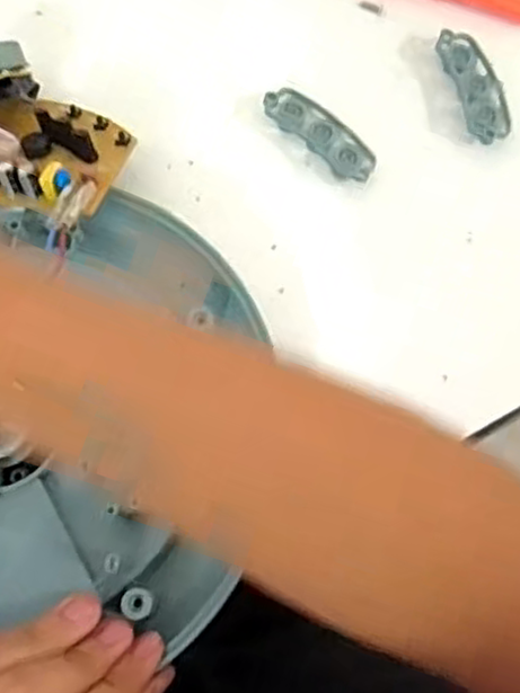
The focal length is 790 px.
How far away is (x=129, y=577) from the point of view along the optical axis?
331 millimetres

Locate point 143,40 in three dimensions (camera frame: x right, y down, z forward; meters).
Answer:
(-0.065, -0.172, 0.440)

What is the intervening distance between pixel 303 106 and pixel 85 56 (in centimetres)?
12.8

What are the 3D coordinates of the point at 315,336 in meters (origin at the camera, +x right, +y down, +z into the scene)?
(0.027, -0.005, 0.384)

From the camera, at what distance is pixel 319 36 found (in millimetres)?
434

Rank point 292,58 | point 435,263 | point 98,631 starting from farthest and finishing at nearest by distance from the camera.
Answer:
point 292,58 > point 435,263 > point 98,631

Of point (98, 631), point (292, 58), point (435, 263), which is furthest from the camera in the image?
point (292, 58)

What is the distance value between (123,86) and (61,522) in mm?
237

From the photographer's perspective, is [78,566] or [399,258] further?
[399,258]

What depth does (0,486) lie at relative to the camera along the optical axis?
0.34 meters

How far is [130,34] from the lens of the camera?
44.2 centimetres

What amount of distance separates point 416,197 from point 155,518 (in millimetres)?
206

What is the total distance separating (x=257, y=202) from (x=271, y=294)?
52 millimetres

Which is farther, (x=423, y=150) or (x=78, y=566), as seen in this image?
(x=423, y=150)

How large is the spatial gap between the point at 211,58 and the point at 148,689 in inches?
12.56

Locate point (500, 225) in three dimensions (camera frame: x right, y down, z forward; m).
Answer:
(0.123, -0.062, 0.395)

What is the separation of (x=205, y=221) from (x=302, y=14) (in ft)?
0.46

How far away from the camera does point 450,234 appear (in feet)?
1.29

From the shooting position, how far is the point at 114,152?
385 mm

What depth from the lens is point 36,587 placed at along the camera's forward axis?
1.079 ft

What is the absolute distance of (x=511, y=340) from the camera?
1.229 ft

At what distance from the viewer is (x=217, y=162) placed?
415 mm

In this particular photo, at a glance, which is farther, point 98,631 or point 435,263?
point 435,263
